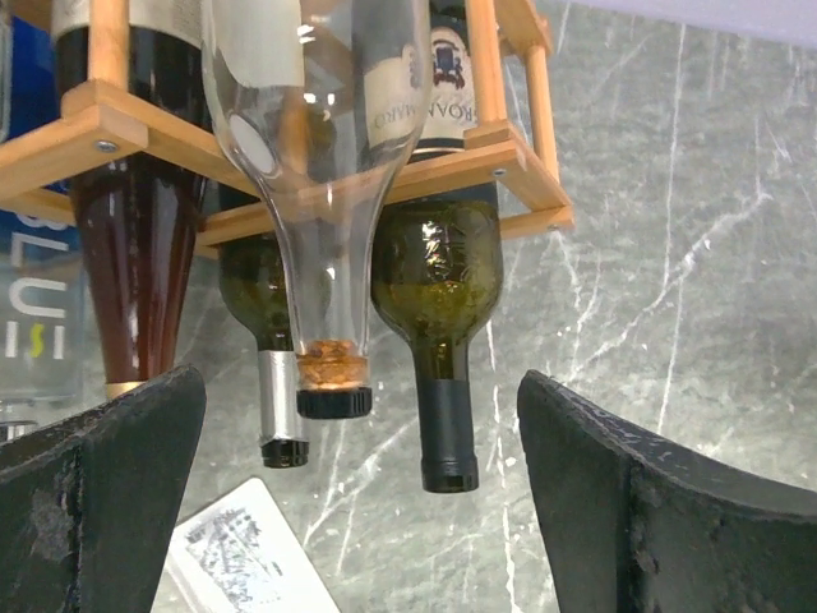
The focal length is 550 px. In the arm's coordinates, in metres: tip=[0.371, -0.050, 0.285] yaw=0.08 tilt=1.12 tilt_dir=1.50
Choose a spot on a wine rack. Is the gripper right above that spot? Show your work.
Wine rack: pixel (114, 127)
Spot straight below the gripper: (319, 387)
Offset right in the picture ≈ -0.075 m
Offset up in the picture ≈ 0.083 m
Picture right, in the arm's axes = (cos(yaw), sin(yaw)) = (cos(0.08), sin(0.08)) = (0.997, 0.080)
Picture up, in the arm's axes = (-sin(yaw), cos(yaw)) = (-0.080, 0.997)
Move = offset right × picture right + offset up × picture up = -0.075 × (0.997, 0.080) + 0.083 × (-0.080, 0.997) = (-0.081, 0.077) m
New position = tip + move = (0.371, -0.050) + (-0.081, 0.077) = (0.290, 0.027) m
Length of the move = √((-0.081)² + 0.077²) = 0.112 m
Lined up (within 0.02 m)? 0.112 ≥ 0.02, so no
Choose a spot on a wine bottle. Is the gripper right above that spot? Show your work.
Wine bottle: pixel (437, 254)
Spot straight below the gripper: (319, 387)
Offset right in the picture ≈ 0.066 m
Offset up in the picture ≈ 0.070 m
Picture right, in the arm's axes = (cos(yaw), sin(yaw)) = (cos(0.08), sin(0.08)) = (0.997, 0.080)
Picture up, in the arm's axes = (-sin(yaw), cos(yaw)) = (-0.080, 0.997)
Move = offset right × picture right + offset up × picture up = 0.066 × (0.997, 0.080) + 0.070 × (-0.080, 0.997) = (0.060, 0.075) m
New position = tip + move = (0.371, -0.050) + (0.060, 0.075) = (0.431, 0.025) m
Length of the move = √(0.060² + 0.075²) = 0.096 m
Lined up (within 0.02 m)? 0.096 ≥ 0.02, so no
